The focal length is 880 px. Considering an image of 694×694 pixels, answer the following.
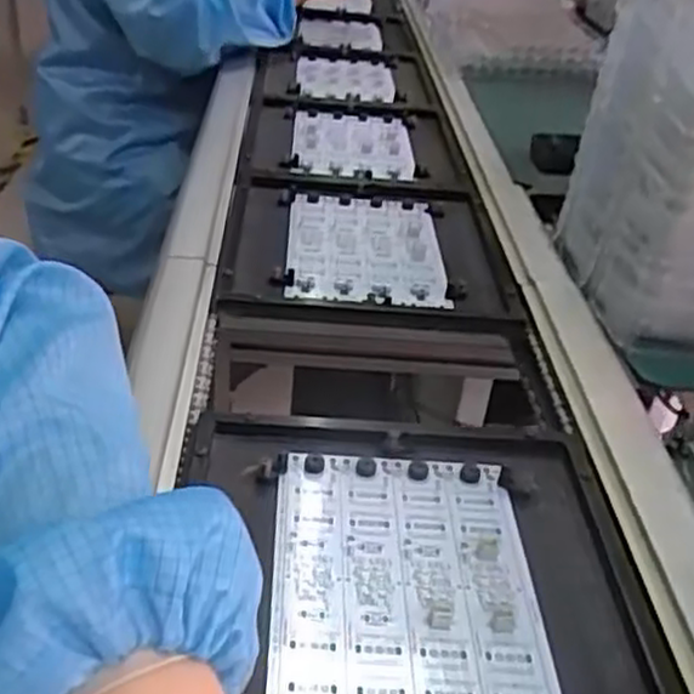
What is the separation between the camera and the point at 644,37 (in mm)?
705

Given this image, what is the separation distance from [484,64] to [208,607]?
1.153m

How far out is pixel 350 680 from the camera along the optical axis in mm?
385

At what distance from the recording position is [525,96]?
1.339m

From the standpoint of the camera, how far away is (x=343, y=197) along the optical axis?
0.876 metres

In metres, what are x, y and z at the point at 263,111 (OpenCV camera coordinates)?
(-0.102, -0.287, 1.087)

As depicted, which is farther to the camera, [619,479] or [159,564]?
[619,479]

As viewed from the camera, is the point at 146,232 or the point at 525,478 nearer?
the point at 525,478

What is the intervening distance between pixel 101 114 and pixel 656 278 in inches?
39.27

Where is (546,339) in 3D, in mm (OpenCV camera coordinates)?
(150, -5, 676)

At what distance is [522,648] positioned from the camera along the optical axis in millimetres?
410

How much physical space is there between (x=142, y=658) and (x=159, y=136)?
119.6 centimetres

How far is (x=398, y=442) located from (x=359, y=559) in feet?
0.321

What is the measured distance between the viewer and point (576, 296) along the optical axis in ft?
2.350

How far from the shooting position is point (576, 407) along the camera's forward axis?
58.5cm

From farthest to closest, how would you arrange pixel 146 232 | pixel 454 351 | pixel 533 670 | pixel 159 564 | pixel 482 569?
pixel 146 232 → pixel 454 351 → pixel 482 569 → pixel 533 670 → pixel 159 564

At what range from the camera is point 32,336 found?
1.076 ft

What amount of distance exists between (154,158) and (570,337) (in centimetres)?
87.4

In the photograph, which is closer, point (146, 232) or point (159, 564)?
point (159, 564)

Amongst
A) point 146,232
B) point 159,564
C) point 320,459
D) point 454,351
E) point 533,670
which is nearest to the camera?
point 159,564

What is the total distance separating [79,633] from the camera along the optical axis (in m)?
0.235

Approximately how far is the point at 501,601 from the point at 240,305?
12.55 inches

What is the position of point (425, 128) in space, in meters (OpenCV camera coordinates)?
(0.093, -0.262, 1.081)
